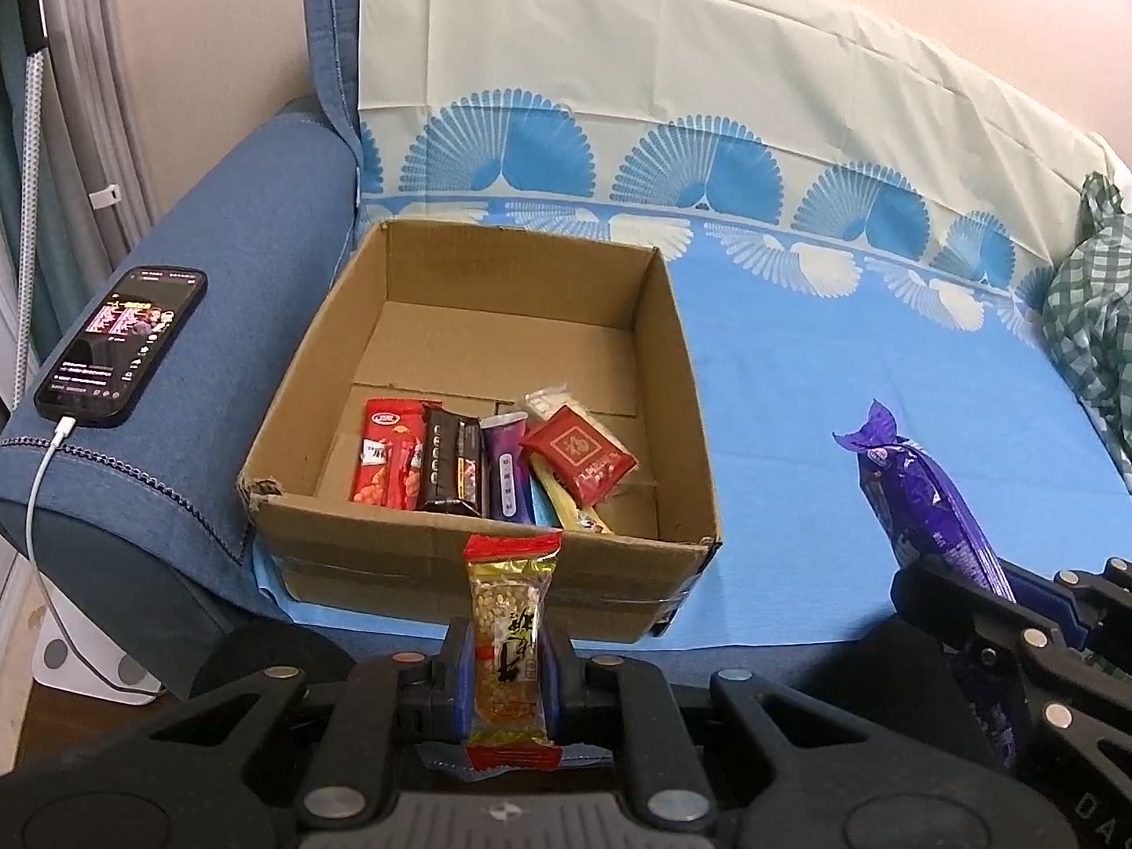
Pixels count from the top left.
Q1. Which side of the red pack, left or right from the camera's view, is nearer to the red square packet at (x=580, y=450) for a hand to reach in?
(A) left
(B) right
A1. B

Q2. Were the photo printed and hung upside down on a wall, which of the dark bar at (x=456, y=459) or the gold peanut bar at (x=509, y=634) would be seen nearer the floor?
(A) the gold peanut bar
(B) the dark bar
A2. B

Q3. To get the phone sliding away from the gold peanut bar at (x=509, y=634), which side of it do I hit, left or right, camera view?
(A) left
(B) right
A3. B

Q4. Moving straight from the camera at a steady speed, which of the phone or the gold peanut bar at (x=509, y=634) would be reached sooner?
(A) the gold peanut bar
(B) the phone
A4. A

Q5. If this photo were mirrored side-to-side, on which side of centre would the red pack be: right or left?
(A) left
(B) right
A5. B

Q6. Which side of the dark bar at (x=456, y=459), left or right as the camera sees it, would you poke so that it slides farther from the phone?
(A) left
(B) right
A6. A

